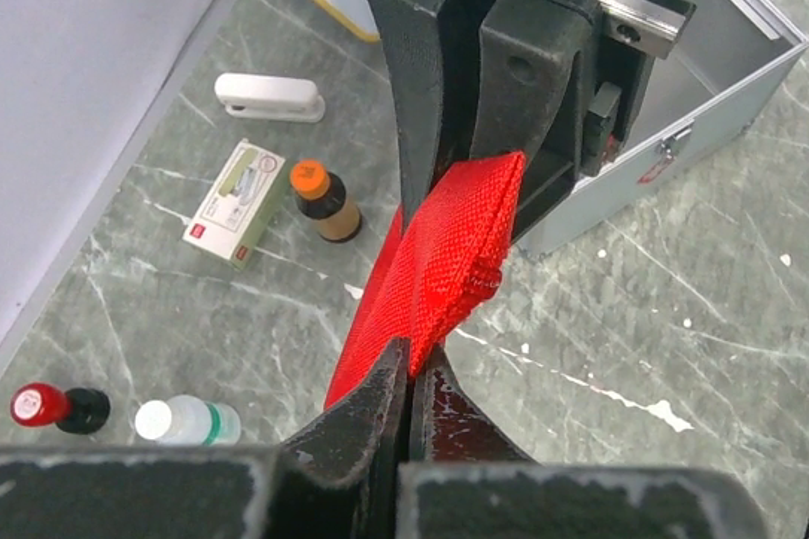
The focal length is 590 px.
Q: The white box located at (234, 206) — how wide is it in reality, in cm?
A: 6.1 centimetres
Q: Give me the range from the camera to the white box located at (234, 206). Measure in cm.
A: 54.1 centimetres
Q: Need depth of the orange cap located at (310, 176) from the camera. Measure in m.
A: 0.472 metres
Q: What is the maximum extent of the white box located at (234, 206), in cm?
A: 11.1 centimetres
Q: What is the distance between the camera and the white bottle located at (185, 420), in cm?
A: 44.2 centimetres
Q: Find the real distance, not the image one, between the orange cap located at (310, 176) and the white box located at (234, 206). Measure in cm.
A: 11.1 centimetres
